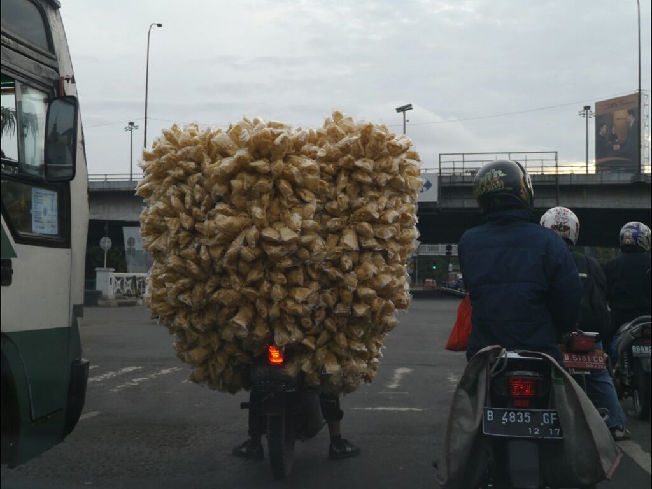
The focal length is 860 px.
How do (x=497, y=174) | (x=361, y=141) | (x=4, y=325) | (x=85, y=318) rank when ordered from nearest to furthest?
(x=4, y=325) → (x=497, y=174) → (x=361, y=141) → (x=85, y=318)

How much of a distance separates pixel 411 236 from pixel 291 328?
1.06 metres

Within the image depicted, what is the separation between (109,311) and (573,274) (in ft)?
82.0

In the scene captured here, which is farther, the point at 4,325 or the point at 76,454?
the point at 76,454

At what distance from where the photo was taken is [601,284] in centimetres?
661

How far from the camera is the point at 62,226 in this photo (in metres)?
4.68

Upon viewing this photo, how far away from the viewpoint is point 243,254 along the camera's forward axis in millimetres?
5324

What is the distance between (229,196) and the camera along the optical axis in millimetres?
5480

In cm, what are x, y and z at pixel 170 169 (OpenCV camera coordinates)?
(-103, -50, 572)

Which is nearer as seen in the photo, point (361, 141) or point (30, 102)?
point (30, 102)

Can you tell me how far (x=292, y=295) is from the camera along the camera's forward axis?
5422 mm

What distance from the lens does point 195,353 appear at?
226 inches

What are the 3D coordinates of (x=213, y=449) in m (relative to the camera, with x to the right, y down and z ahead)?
(-0.86, 1.57, 6.60)

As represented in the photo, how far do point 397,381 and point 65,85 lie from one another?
6.84 m

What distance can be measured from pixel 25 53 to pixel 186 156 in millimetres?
1378

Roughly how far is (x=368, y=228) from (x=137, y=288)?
3124cm

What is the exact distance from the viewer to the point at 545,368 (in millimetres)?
4270

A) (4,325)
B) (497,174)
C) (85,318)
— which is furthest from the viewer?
(85,318)

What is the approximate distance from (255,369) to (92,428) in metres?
2.49

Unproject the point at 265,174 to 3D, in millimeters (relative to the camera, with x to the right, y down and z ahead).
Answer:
(-379, -440, 5445)

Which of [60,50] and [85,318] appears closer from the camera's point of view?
[60,50]

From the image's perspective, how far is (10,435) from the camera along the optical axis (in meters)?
4.14

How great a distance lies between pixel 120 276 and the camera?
33.9 m
